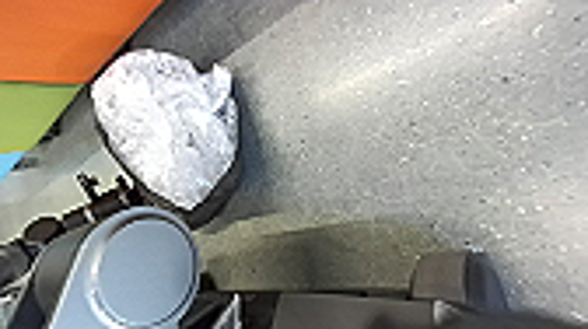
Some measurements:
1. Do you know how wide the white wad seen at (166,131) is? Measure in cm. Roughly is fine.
24 centimeters
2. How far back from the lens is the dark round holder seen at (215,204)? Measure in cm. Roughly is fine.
59 centimeters
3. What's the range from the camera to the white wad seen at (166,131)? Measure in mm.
508 millimeters
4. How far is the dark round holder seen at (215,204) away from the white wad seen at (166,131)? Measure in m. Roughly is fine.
0.16 meters
